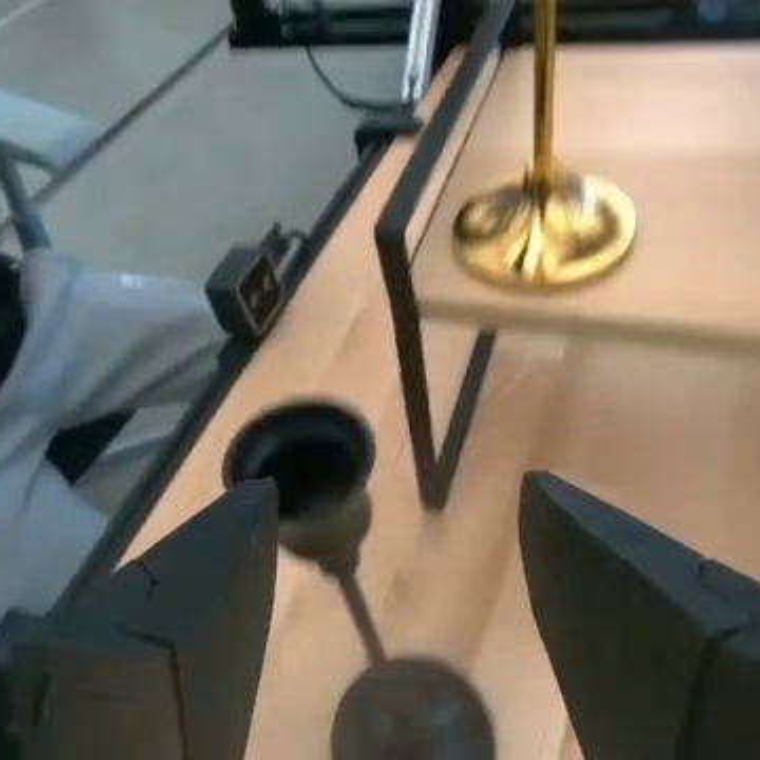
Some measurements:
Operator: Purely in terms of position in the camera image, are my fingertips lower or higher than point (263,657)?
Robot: higher
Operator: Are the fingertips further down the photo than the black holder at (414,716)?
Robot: no
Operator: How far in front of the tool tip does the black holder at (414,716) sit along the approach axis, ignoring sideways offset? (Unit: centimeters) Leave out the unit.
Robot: 11.9
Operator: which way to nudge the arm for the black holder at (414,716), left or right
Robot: right
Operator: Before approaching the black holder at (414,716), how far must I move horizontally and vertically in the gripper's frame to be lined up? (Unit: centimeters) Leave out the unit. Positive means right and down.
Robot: 2.0, 17.3
